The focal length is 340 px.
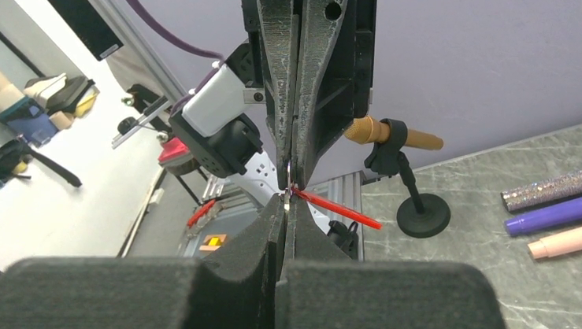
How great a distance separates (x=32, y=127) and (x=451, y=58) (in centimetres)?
281.3

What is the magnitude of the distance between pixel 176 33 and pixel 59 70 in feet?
9.152

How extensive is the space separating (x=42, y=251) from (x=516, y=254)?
101.02 inches

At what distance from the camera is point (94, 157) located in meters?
2.732

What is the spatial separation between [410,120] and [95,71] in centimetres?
306.0

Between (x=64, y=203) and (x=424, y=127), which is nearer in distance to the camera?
(x=424, y=127)

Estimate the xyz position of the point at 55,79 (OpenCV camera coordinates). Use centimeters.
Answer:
(-189.3, -68.1, 277.3)

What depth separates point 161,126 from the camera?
4.833 ft

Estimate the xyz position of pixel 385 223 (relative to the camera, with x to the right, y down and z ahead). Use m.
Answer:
(0.211, 0.131, 0.758)

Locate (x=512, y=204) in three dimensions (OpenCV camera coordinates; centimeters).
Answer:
(41.1, 7.4, 61.8)

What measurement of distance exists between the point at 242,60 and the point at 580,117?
794mm

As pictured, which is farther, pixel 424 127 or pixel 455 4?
pixel 424 127

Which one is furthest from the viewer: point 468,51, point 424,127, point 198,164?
point 198,164

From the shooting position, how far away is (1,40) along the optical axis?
104.22 inches

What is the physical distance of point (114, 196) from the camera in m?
2.779

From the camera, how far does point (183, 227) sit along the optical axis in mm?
2530

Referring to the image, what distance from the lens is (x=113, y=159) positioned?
289.7 cm

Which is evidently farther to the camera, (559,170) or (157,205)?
(157,205)

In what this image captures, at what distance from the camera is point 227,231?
0.998m

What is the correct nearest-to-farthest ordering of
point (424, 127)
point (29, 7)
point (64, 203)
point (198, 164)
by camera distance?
point (424, 127), point (198, 164), point (64, 203), point (29, 7)

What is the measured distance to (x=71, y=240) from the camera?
236.9 centimetres

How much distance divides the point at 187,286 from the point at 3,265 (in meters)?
2.621

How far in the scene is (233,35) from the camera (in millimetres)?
700
